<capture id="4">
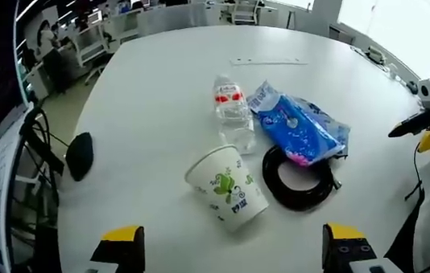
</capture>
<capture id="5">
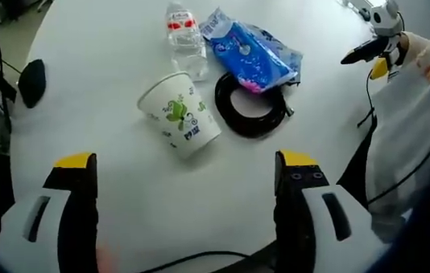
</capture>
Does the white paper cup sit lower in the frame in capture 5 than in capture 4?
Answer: no
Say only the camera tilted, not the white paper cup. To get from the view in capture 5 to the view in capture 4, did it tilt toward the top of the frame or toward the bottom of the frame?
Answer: toward the top of the frame
